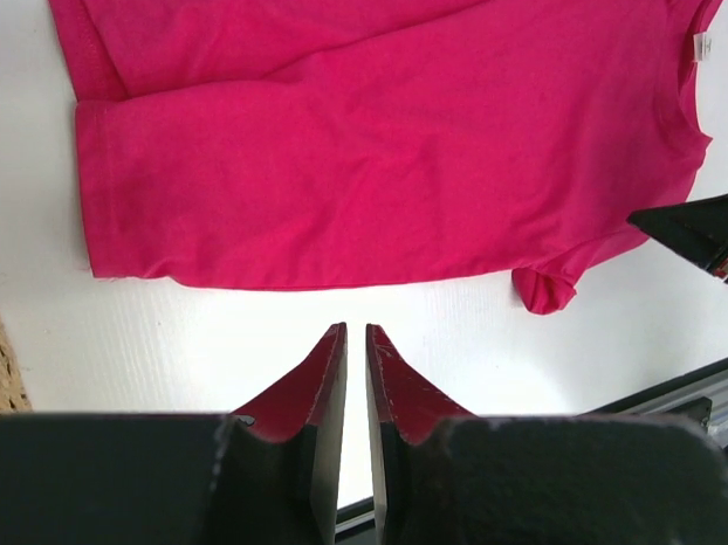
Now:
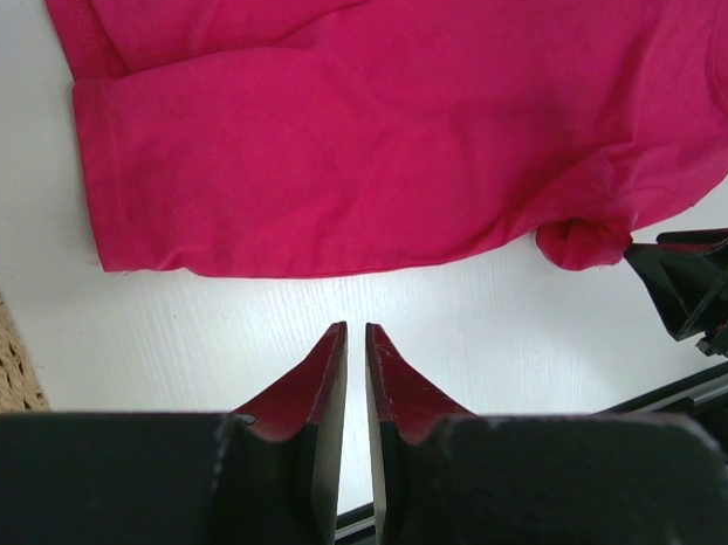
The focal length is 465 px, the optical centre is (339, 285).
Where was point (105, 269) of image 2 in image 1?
[95, 275]
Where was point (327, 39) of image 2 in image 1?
[311, 76]
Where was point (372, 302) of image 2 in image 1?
[343, 316]
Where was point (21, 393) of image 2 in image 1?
[8, 393]
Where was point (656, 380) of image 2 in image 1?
[607, 400]
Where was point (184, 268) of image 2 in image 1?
[168, 277]
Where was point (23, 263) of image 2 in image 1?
[16, 267]
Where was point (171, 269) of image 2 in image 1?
[156, 277]
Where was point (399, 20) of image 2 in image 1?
[376, 63]
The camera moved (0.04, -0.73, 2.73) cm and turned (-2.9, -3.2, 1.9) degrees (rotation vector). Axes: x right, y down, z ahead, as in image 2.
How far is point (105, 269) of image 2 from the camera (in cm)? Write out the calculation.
Same point in image 1: (95, 275)
Lens distortion: small
Corrected for the turn = (95, 275) rotated by (2.9, 3.2, -1.9) degrees = (126, 259)
Parallax in x = 126 - 105 = 21 px
Pixels from centre = 126 - 339 = -213 px
Depth = (focal length * move right - pixels from centre * move ahead) / parallax = (465 * 0.04 - (-213) * 2.73) / 21 = (18.6 - (-581.49)) / 21 = 600.09 / 21 = 28.6 cm
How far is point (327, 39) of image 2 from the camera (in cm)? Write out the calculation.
Same point in image 1: (311, 76)
Lens distortion: small
Corrected for the turn = (311, 76) rotated by (2.9, 3.2, -1.9) degrees = (329, 48)
Parallax in y = 48 - 39 = 9 px, too small to triangulate
Depth by eye ~ 28.6 cm
